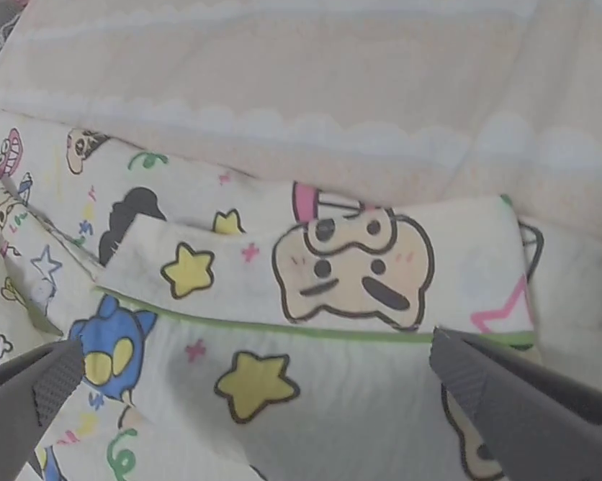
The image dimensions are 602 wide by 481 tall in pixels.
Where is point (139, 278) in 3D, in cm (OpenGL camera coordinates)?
(-6.3, -1.7, -14.1)

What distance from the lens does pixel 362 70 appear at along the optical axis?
158 millimetres

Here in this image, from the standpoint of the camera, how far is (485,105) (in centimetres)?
13.5

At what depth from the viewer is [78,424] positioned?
13.1 cm

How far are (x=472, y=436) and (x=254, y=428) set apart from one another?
5.7 cm

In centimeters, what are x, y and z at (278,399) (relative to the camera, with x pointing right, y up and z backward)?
(-0.6, -4.5, -10.4)

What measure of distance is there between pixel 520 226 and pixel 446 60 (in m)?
0.081

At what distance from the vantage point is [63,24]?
282 millimetres

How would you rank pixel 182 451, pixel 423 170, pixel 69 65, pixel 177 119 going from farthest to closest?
pixel 69 65 > pixel 177 119 > pixel 423 170 > pixel 182 451

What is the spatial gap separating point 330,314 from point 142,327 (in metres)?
0.065

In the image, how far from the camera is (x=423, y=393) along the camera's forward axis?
10.0cm

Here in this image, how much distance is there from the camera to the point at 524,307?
0.094 meters

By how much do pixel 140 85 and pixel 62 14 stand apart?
8.31 inches

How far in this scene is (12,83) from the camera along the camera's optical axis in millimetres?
295

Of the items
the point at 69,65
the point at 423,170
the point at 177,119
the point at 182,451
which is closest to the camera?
the point at 182,451

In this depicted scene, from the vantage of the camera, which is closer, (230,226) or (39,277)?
(230,226)

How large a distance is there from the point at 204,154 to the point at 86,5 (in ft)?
0.839

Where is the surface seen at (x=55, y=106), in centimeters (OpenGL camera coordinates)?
(-19.6, 10.1, -24.4)

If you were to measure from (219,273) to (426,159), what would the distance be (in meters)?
0.090

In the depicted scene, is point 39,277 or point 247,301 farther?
point 39,277

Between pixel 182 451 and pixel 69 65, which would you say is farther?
pixel 69 65

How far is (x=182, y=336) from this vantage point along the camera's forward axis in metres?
0.121

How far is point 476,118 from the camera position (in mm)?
135
